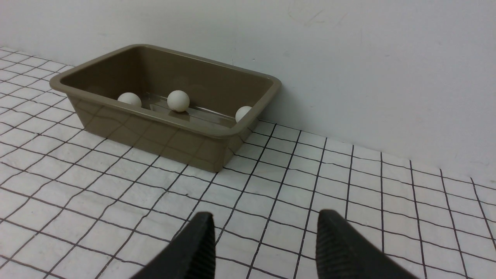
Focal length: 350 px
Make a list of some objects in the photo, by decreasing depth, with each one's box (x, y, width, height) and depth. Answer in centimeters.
white ball: [167, 90, 23, 22], 64.1 cm
brown plastic bin: [50, 45, 231, 127], 62.0 cm
white ball: [235, 106, 17, 16], 60.9 cm
white ball: [118, 92, 24, 15], 60.5 cm

